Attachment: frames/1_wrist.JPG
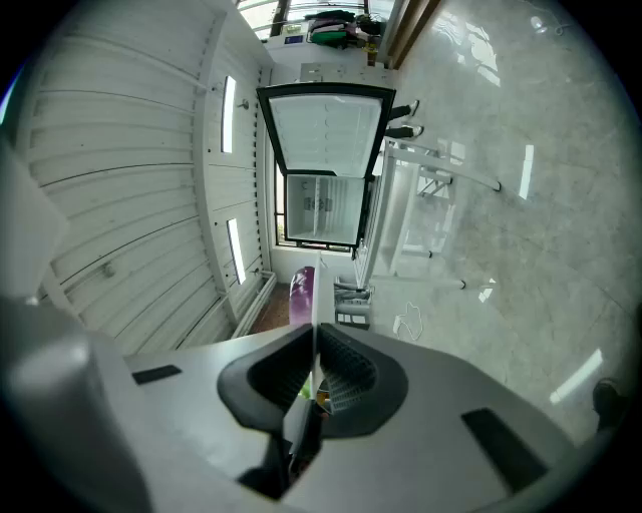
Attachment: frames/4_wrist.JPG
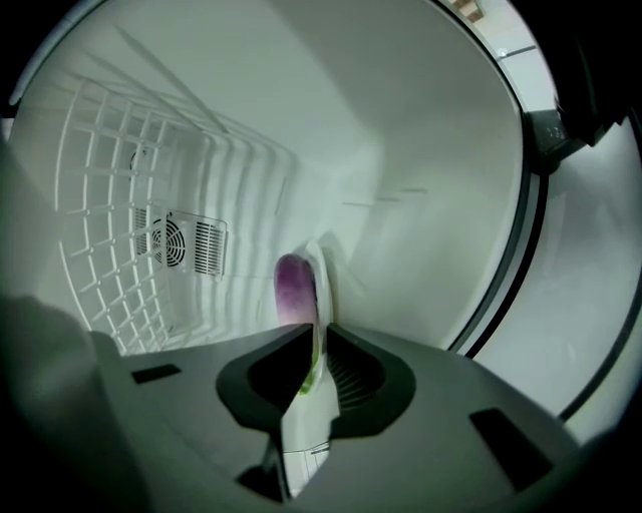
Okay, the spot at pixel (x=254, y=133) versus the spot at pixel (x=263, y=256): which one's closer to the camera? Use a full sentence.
In the depth comparison of the spot at pixel (x=254, y=133) and the spot at pixel (x=263, y=256), the closer one is the spot at pixel (x=254, y=133).
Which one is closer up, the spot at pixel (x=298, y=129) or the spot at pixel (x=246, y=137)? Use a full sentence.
Comparing the spot at pixel (x=298, y=129) and the spot at pixel (x=246, y=137), the smaller distance from the camera belongs to the spot at pixel (x=298, y=129).
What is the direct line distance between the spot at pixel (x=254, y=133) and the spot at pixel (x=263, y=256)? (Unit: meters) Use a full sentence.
The estimated distance from the spot at pixel (x=263, y=256) to the spot at pixel (x=254, y=133) is 0.17 metres.
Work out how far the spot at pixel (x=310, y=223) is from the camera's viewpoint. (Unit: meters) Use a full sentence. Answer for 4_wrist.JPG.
The distance from the camera to the spot at pixel (x=310, y=223) is 0.23 metres.
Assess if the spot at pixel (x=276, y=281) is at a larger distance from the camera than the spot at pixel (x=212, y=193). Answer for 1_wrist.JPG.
Yes
